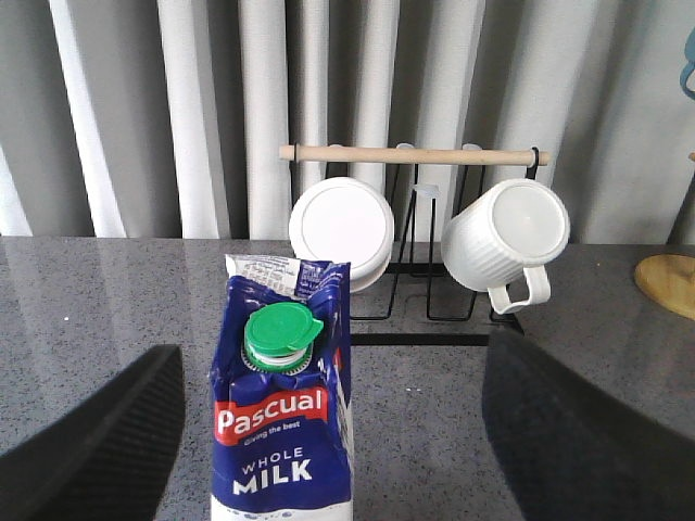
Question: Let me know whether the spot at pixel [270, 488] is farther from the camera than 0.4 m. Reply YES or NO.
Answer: NO

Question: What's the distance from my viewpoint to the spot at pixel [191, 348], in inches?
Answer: around 19.6 in

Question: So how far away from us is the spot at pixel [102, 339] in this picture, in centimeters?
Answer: around 50.2 cm

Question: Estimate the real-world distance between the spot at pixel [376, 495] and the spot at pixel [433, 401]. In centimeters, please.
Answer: around 10.3 cm

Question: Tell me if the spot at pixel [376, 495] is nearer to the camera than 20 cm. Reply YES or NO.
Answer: NO

